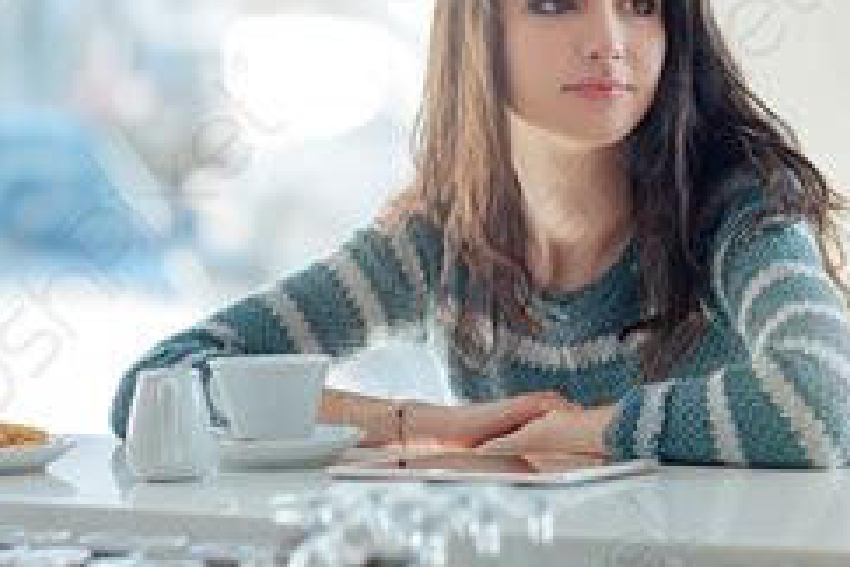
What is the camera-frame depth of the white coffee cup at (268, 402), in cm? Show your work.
Edges: (208, 386), (324, 386)
Real size across the line of sight ~ 10.9 cm
Apparent size = 324 - 208 = 116 px
Focal length ~ 2670 px
Depth = focal length * real size / apparent size = 2670 * 10.9 / 116 = 250.9 cm
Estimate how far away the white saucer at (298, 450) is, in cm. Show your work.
Edges: (216, 455), (360, 441)
Real size across the line of sight ~ 13.3 cm
Apparent size = sqrt((360 - 216)**2 + (455 - 441)**2) = 145 px
Depth = focal length * real size / apparent size = 2670 * 13.3 / 145 = 244.9 cm
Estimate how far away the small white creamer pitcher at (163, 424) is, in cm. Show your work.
Edges: (168, 367), (168, 482)
Real size across the line of sight ~ 10.2 cm
Apparent size = 482 - 367 = 115 px
Depth = focal length * real size / apparent size = 2670 * 10.2 / 115 = 236.8 cm
